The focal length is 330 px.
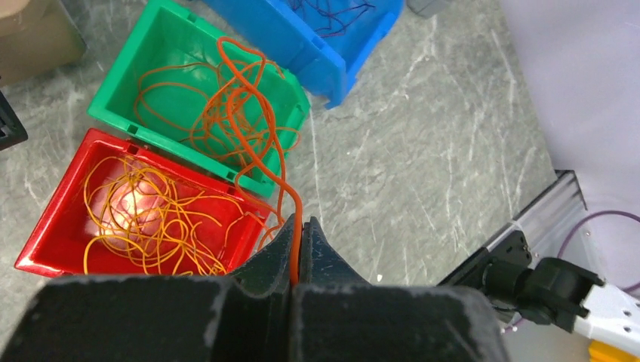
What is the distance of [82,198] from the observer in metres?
0.287

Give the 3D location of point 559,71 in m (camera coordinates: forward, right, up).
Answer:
(0.565, 0.422, 0.196)

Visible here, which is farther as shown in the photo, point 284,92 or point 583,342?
point 583,342

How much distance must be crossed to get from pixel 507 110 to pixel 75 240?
25.30 inches

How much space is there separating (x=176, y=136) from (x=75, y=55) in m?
0.112

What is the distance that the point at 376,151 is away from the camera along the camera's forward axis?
457mm

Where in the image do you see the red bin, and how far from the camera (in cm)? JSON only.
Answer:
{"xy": [56, 207], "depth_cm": 24.9}

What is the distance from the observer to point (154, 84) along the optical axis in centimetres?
33.4

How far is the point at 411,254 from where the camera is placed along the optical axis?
1.591ft

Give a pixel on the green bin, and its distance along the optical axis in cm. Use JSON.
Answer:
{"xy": [121, 87], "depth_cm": 27.3}

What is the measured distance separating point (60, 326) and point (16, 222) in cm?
37.3

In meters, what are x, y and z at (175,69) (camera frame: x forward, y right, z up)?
(0.346, -0.154, 0.122)

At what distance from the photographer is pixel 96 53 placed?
323 mm

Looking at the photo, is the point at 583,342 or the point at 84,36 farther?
the point at 583,342

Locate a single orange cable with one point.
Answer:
(296, 214)

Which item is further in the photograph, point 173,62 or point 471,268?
point 471,268

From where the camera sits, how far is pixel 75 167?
0.253m

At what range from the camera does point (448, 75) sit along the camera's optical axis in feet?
1.668

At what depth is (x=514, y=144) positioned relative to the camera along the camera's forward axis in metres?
0.571

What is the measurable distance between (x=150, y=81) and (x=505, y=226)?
0.580 metres
